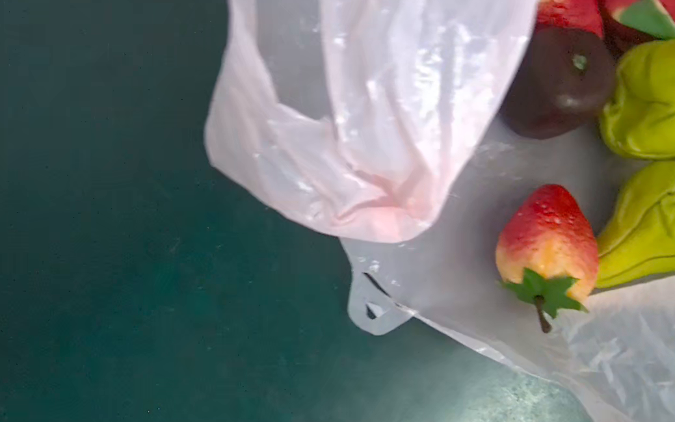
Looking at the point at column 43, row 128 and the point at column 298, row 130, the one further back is the point at column 43, row 128.
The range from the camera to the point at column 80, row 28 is two hundred sixty-one millimetres.
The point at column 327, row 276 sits two hundred fifty millimetres from the camera.
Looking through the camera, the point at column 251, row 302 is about two hundred forty-two millimetres away.
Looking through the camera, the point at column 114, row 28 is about two hundred sixty-four millimetres away.
